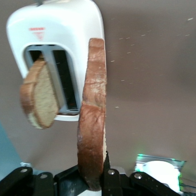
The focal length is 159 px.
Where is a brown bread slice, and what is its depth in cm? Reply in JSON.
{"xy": [92, 110], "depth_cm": 9.8}
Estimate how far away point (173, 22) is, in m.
0.349
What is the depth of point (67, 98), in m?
0.320
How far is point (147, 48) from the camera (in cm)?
39.2
